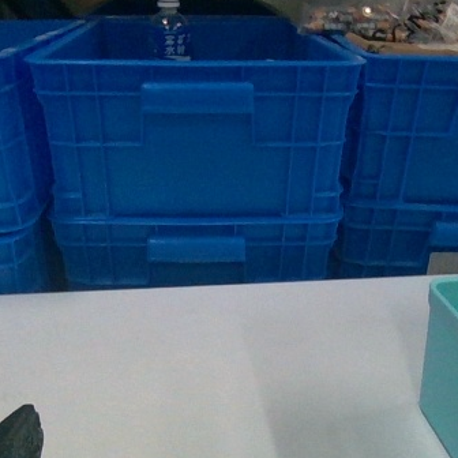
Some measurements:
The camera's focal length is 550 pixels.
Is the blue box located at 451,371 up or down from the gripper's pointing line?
down
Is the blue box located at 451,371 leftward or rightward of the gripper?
right
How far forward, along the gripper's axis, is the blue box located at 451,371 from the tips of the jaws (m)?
0.195
